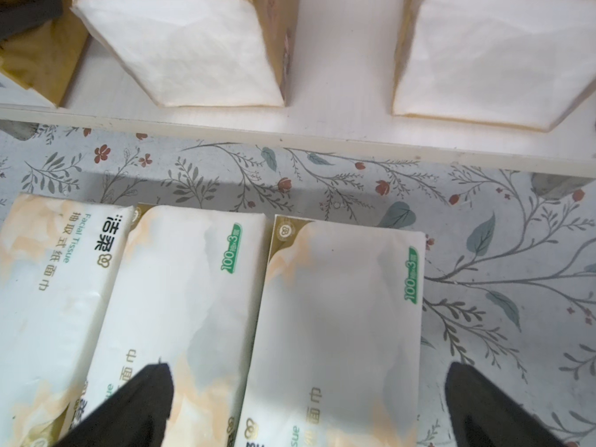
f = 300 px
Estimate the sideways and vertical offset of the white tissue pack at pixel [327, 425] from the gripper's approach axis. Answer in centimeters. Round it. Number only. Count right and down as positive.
[1, 6]
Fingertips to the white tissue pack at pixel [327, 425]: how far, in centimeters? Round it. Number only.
6
